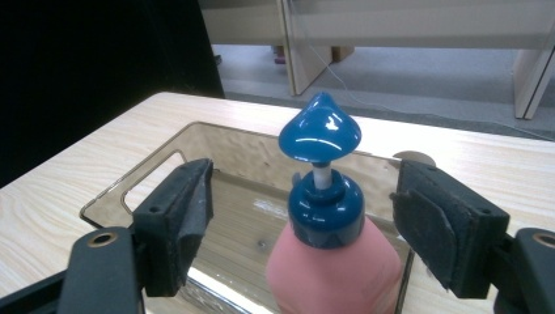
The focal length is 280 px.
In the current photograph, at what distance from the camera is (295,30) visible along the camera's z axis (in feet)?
5.354

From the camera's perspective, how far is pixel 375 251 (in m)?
0.147

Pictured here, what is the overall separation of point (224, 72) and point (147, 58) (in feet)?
3.846

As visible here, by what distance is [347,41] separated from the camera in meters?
1.553

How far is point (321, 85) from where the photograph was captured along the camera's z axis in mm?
1997

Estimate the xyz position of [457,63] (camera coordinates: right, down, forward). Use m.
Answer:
(1.243, -0.649, 1.935)

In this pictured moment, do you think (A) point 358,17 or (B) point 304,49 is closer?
(A) point 358,17

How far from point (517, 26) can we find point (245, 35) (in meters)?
1.375

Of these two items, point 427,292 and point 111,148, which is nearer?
point 427,292

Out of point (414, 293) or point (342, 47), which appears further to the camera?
point (342, 47)

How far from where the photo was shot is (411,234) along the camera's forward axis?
0.091 m

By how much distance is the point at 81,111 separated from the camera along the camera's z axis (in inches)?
41.29

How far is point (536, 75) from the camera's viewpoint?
1271mm

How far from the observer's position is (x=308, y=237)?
0.135 meters

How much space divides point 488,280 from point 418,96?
1875 millimetres

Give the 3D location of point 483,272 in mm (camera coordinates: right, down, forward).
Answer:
(51, 28, 69)

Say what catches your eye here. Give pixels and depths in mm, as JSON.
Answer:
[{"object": "pink pump bottle", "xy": [334, 268], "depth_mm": 136}]

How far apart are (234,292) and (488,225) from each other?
0.227 metres
